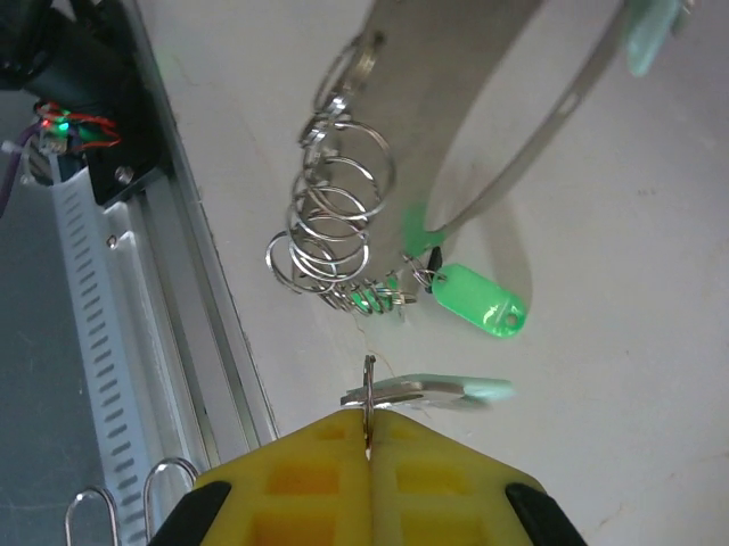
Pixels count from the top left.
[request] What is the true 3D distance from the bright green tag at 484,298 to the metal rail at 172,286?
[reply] roughly 0.209 metres
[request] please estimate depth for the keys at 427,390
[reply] 0.227 metres, roughly.
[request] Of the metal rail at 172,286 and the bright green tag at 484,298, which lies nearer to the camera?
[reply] The bright green tag is in front.
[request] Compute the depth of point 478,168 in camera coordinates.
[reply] I'd estimate 0.243 metres.
